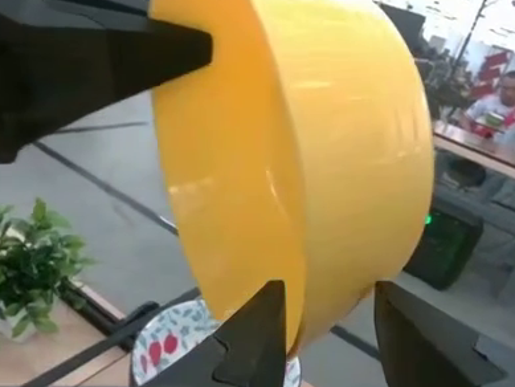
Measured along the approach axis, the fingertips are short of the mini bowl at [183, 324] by 0.194 meters.
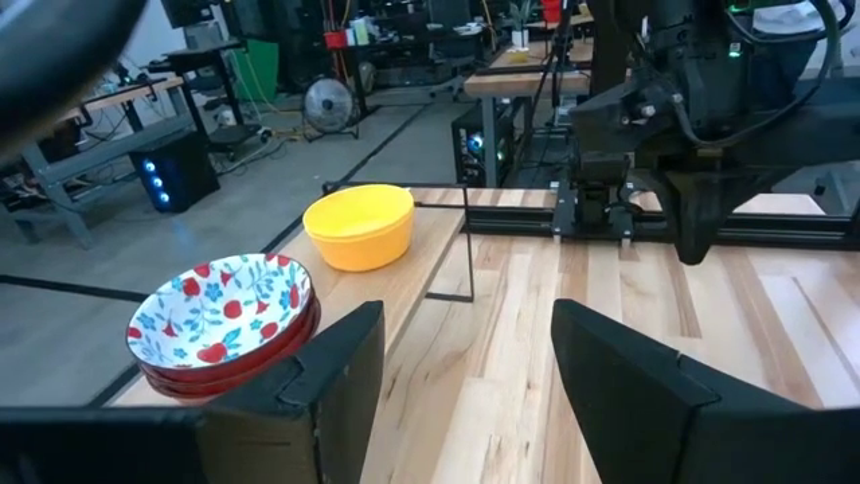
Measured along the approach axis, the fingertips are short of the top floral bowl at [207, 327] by 0.195 meters.
